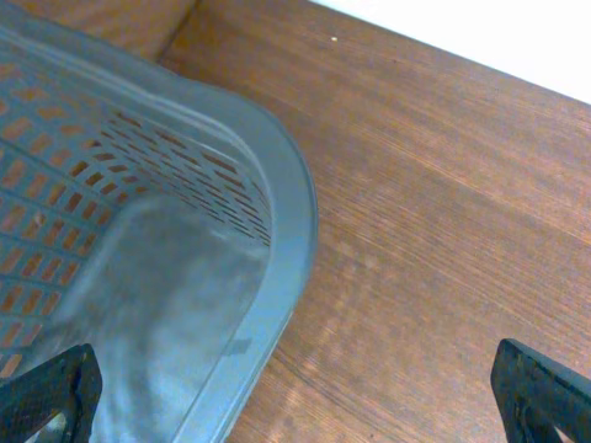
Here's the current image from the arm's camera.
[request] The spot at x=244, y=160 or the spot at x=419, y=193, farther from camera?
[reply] The spot at x=419, y=193 is the farther one.
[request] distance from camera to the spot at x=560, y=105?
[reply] It's about 44.3 cm away.
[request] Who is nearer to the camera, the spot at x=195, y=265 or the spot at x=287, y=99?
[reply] The spot at x=195, y=265 is closer to the camera.
